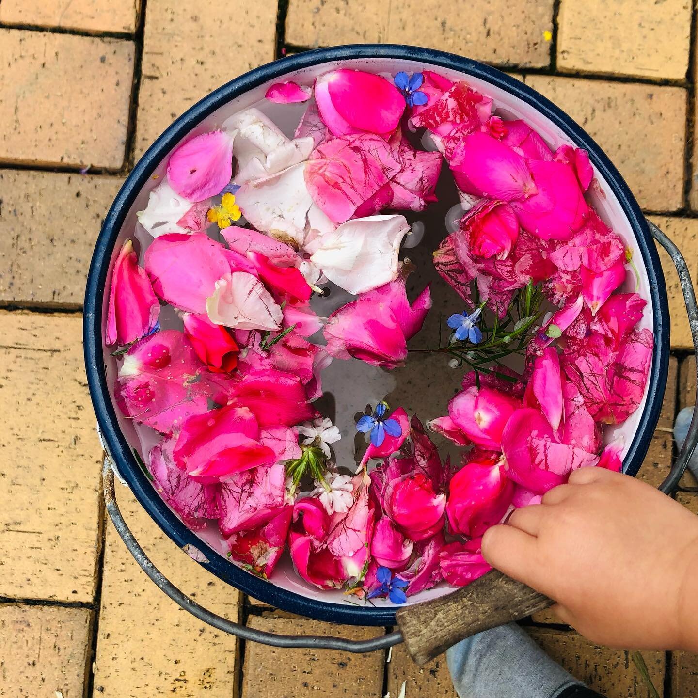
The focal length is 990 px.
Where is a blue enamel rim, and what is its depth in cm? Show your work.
Position in the image: (142, 178)
Opposite edges: (104, 442), (594, 144)
Apparent size = √((594 − 104)² + (442 − 144)²) = 574 px
Physical size ≈ 31.8 cm
Depth = focal length × physical size ÷ apparent size = 990 × 31.8 ÷ 574 = 54.8 cm
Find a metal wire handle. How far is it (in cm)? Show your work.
Position in the image: (215, 617)
Opposite edges: (104, 502), (385, 648)
Apparent size = √((385 − 104)² + (648 − 502)²) = 317 px
Physical size ≈ 17.4 cm
Depth = focal length × physical size ÷ apparent size = 990 × 17.4 ÷ 317 = 54.3 cm
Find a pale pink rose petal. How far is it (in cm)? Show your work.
Position in the image: (161, 382)
Opposite edges: (155, 430), (166, 329)
Apparent size = √((166 − 155)² + (430 − 329)²) = 102 px
Physical size ≈ 5.8 cm
Depth = focal length × physical size ÷ apparent size = 990 × 5.8 ÷ 102 = 56.3 cm
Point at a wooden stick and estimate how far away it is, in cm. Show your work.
Position in the image: (466, 614)
Opposite edges: (404, 637), (537, 592)
Apparent size = √((537 − 404)² + (637 − 592)²) = 140 px
Physical size ≈ 7.3 cm
Depth = focal length × physical size ÷ apparent size = 990 × 7.3 ÷ 140 = 51.6 cm
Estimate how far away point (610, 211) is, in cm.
56.8
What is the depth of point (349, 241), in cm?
55.7
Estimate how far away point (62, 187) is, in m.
0.691
